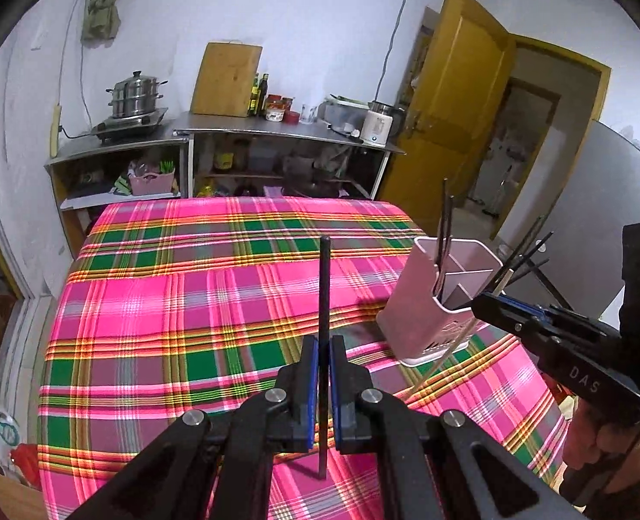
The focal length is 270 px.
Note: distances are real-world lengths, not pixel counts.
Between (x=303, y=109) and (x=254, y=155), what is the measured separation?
401 mm

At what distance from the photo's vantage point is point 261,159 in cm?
146.4

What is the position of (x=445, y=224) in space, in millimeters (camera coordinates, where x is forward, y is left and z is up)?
(239, -123, 36)

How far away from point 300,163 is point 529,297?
4.780ft

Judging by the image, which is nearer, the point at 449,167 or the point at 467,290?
the point at 467,290

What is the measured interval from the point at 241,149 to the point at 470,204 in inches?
123.26

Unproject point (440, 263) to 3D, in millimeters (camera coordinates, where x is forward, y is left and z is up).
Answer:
(263, -128, -2)

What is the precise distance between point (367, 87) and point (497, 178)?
2.922 metres

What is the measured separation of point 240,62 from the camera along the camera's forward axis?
1.107 meters

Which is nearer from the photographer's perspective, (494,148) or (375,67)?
(375,67)

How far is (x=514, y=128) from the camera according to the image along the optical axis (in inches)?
104.49

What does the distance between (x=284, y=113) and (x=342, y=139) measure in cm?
38.9

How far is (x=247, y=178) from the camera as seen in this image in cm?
152.5

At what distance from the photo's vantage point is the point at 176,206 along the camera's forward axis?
0.501 meters

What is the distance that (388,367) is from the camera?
314 millimetres

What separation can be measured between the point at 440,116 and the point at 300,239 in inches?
58.42

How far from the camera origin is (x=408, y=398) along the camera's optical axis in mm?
279

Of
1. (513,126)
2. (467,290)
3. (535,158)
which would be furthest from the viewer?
(513,126)

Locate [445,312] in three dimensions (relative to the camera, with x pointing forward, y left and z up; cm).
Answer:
(26.0, -13.5, -5.6)

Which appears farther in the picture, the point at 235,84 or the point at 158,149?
the point at 235,84

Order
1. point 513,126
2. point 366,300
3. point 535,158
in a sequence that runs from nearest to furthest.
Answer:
1. point 366,300
2. point 535,158
3. point 513,126

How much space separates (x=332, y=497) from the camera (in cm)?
17.8

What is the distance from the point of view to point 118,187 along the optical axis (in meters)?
0.934
